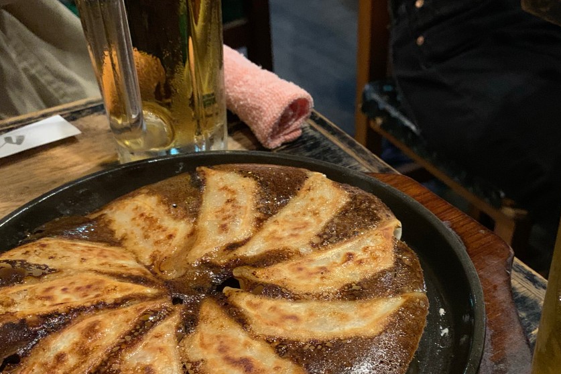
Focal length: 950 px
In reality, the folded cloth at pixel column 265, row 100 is 2 inches wide.
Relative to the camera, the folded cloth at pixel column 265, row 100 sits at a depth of 34 inches.
